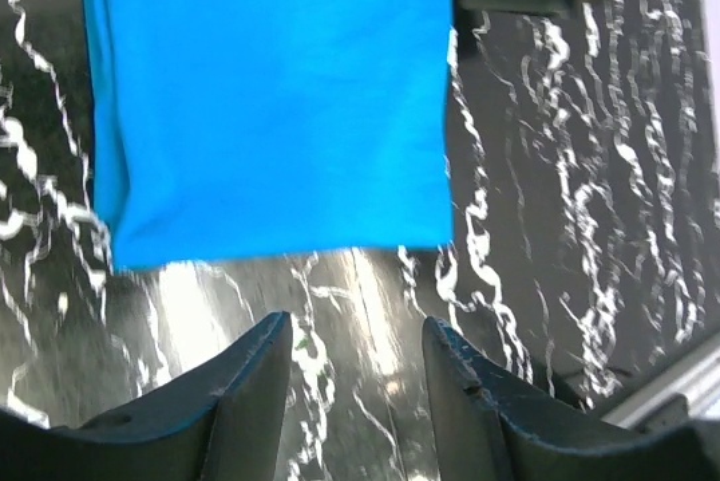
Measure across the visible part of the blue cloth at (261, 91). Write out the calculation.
True size ≈ 22.8 cm
Opposite edges: (95, 101), (445, 80)
Size in pixels = sqrt((445 - 95)^2 + (101 - 80)^2) = 351 px
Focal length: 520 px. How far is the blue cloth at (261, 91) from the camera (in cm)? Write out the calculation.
Distance = focal length * true size / size in pixels = 520 * 22.8 / 351 = 33.8 cm
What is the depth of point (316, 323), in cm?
36.0
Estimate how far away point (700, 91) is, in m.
0.592
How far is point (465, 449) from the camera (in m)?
0.097
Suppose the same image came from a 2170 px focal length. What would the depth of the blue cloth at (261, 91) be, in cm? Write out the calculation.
Distance = focal length * true size / size in pixels = 2170 * 22.8 / 351 = 141.0 cm
